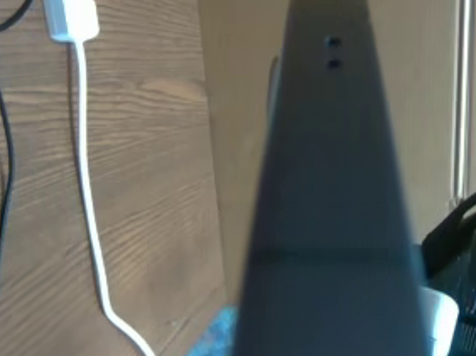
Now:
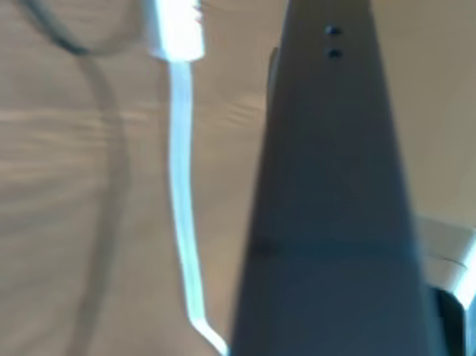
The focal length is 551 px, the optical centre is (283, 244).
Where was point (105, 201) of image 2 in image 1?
[2, 190]
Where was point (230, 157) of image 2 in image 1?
[140, 144]
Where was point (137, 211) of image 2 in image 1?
[39, 200]
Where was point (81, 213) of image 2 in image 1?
out of view
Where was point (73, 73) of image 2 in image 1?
out of view
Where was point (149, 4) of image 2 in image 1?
out of view
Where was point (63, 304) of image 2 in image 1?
out of view
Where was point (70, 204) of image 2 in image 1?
out of view
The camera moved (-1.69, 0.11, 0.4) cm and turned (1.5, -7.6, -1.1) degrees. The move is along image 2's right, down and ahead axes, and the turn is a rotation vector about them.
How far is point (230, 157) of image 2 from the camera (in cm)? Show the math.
Match in image 1: (140, 144)
Lens distortion: small
Without the rotation = (140, 144) rotated by (-1.5, 7.6, 1.1) degrees = (218, 159)
Disparity in x = 218 − 230 = -12 px
Pixels from centre = 218 − 283 = -65 px
Depth = (focal length × move right − pixels from centre × move ahead) ÷ disparity = (551 × (-1.69) − (-65) × 0.4) ÷ (-12) = (-931.19 − (-26)) ÷ (-12) = -905.19 ÷ (-12) = 75.4 cm
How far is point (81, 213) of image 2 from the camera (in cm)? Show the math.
Match in image 1: out of view, so can't triangulate
Estimated depth ≈ 48.0 cm
